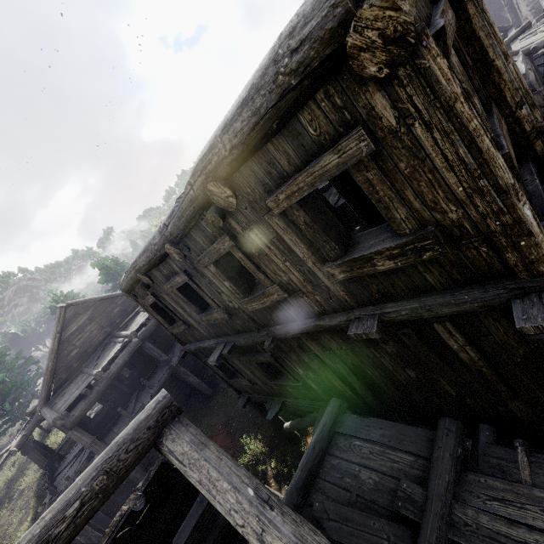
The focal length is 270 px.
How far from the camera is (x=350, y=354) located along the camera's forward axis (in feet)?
15.6

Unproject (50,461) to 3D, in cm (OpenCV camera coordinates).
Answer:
(-1427, 1219, 1753)

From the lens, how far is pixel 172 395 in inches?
648

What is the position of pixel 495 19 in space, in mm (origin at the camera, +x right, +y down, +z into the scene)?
(29129, -32777, 35375)

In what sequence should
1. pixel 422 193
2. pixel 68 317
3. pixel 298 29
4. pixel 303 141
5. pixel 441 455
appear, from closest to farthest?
pixel 298 29 → pixel 422 193 → pixel 303 141 → pixel 441 455 → pixel 68 317

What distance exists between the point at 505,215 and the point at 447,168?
2.05ft

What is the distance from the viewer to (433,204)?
2.43m

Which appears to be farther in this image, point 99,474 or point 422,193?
point 99,474

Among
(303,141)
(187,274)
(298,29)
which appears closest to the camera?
(298,29)

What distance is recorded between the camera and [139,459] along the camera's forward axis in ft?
11.6

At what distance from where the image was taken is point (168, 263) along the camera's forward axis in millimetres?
5938

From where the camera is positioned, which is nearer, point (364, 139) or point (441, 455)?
point (364, 139)

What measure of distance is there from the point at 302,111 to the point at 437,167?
125cm

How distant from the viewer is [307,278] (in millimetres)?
3955

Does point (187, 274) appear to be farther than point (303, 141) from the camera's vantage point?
Yes

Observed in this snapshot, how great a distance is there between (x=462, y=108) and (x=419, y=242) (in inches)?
44.8

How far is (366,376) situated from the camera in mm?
4992

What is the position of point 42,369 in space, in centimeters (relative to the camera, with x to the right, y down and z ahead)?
(-3674, 1561, 4362)

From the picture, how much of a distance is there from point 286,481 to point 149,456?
8925 millimetres

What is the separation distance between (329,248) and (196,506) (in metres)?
6.21

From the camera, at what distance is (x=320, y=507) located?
13.3ft

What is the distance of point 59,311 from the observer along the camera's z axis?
14.8 meters

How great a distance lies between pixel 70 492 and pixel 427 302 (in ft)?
15.4
